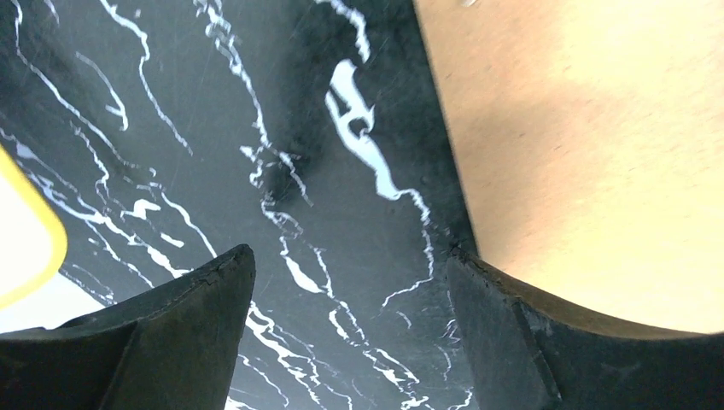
Figure out whether pixel (636,200) or pixel (90,202) is nearer the camera.
Pixel (636,200).
Give the depth of pixel (205,89) relative to the camera. Give it in m.
0.12 m.
depth check: pixel (363,213) beyond pixel (277,296)?
No.
Looking at this photo, is pixel (37,43) farther from the camera than pixel (81,372)?
Yes.
What's the distance between pixel (90,202) and pixel (81,372), in m?
0.14 m.
